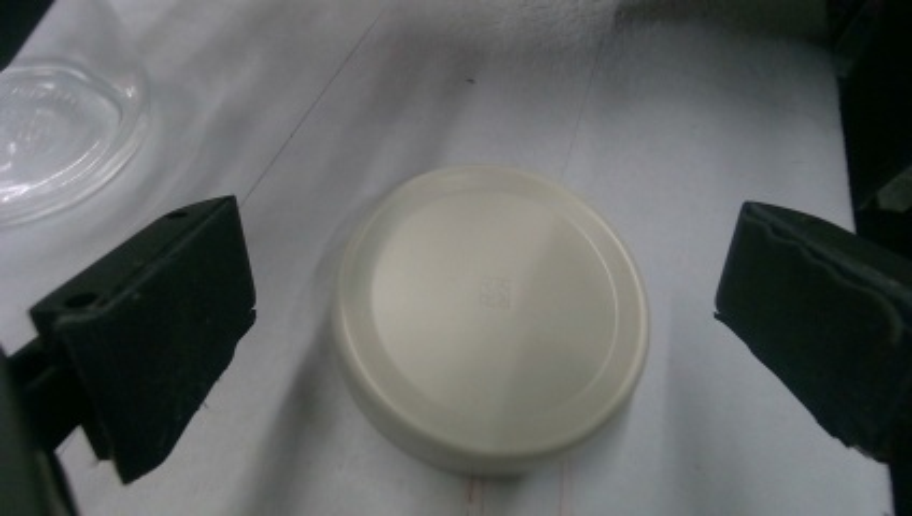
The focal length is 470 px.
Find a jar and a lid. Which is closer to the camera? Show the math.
Jar: pixel (54, 130), depth ≈ 15.2 cm
Lid: pixel (489, 317), depth ≈ 11.8 cm
Compare the depths: 11.8 < 15.2
Closer to the camera: lid
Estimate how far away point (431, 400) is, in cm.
10.6
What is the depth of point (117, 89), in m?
0.163
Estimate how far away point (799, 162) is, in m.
0.187
